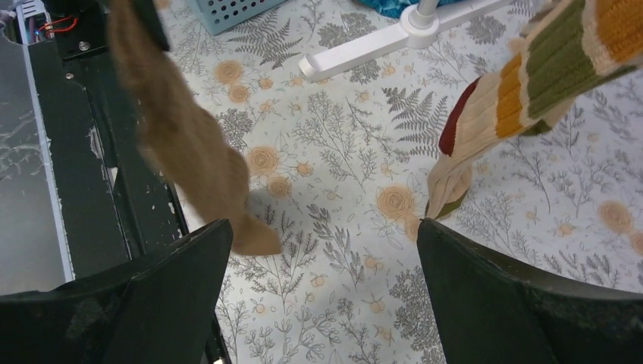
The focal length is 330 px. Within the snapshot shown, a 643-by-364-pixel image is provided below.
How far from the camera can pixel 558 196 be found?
0.399 m

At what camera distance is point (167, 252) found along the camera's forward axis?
0.338ft

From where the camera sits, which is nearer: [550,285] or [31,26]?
[550,285]

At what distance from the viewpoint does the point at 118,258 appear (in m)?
0.362

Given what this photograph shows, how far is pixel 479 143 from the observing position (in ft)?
0.620

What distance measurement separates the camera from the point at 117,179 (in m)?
0.396

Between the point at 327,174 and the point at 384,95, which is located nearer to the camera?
the point at 327,174

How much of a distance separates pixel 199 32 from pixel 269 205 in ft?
0.961

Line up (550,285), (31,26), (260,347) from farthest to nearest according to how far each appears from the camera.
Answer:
(31,26) → (260,347) → (550,285)

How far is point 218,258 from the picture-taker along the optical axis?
0.134m

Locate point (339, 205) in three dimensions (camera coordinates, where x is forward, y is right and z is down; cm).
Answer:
(39.1, 1.7, 2.4)

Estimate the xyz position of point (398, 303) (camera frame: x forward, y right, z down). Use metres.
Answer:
(0.353, 0.080, 0.127)

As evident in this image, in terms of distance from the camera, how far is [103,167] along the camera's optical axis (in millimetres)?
401

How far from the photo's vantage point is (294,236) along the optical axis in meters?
0.377

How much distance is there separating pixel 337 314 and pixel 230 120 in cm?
27.3

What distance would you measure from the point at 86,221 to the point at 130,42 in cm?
33.8

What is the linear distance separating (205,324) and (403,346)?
0.278 meters

